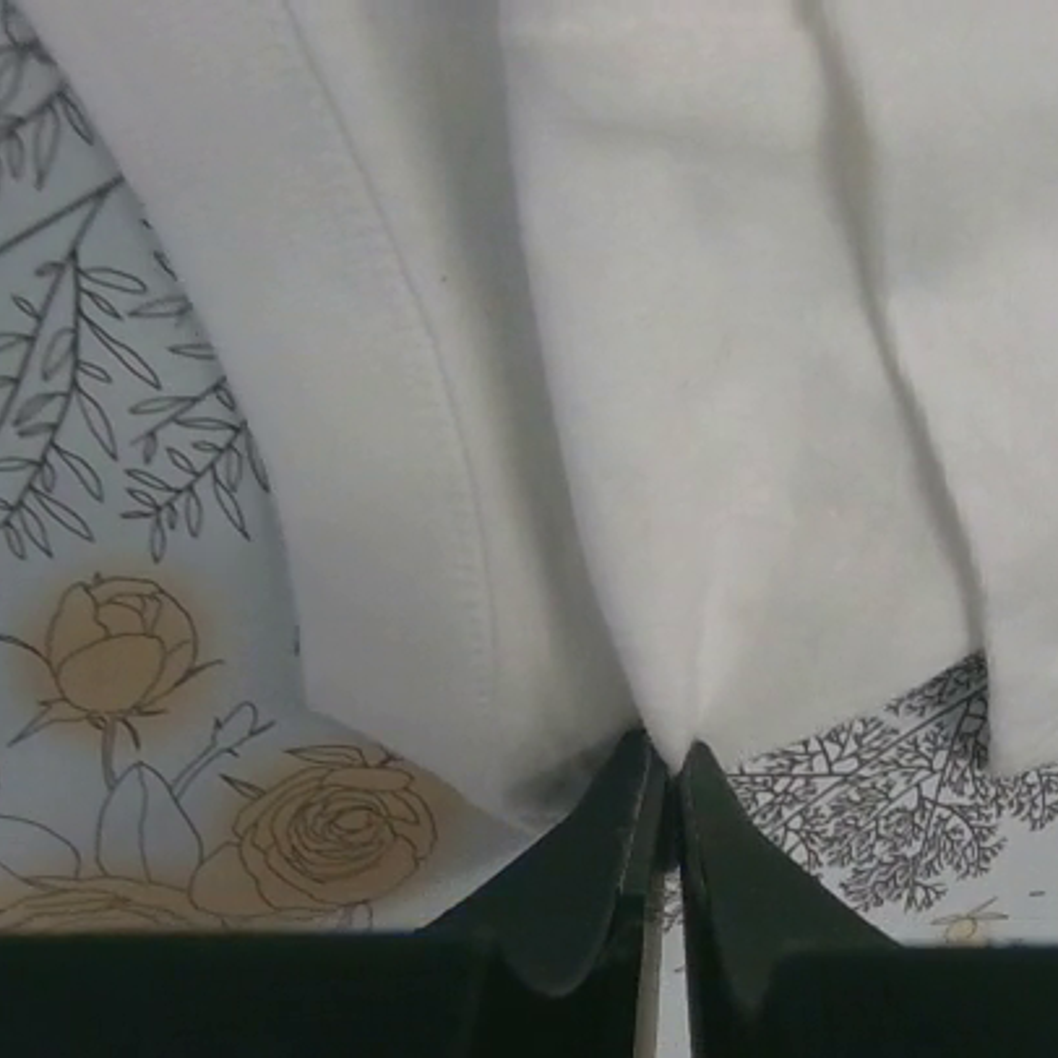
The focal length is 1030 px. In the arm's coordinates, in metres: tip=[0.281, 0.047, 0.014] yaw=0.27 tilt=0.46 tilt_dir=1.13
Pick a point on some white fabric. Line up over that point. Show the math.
White fabric: pixel (1051, 324)
Spot straight below the gripper: (665, 758)
Gap right in the image ~ 0.048 m
Gap up in the image ~ 0.060 m
Image right, in the arm's axes = (cos(yaw), sin(yaw)) = (cos(0.27), sin(0.27)) = (0.964, 0.267)
Image up, in the arm's axes = (-sin(yaw), cos(yaw)) = (-0.267, 0.964)
Move = gap right * image right + gap up * image up = 0.048 * (0.964, 0.267) + 0.060 * (-0.267, 0.964) = (0.030, 0.071) m
Goal = tip + move = (0.281, 0.047) + (0.030, 0.071) = (0.311, 0.118) m
Length of the move = sqrt(0.030**2 + 0.071**2) = 0.077 m
Already lined up (within 0.02 m)? 0.077 >= 0.02, so no
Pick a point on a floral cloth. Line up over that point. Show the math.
Floral cloth: pixel (97, 754)
Spot straight below the gripper: (665, 758)
Gap right in the image ~ -0.073 m
Gap up in the image ~ 0.014 m
Image right, in the arm's axes = (cos(yaw), sin(yaw)) = (cos(0.27), sin(0.27)) = (0.964, 0.267)
Image up, in the arm's axes = (-sin(yaw), cos(yaw)) = (-0.267, 0.964)
Move = gap right * image right + gap up * image up = -0.073 * (0.964, 0.267) + 0.014 * (-0.267, 0.964) = (-0.074, -0.006) m
Goal = tip + move = (0.281, 0.047) + (-0.074, -0.006) = (0.207, 0.041) m
Length of the move = sqrt((-0.074)**2 + (-0.006)**2) = 0.074 m
Already lined up (within 0.02 m)? 0.074 >= 0.02, so no
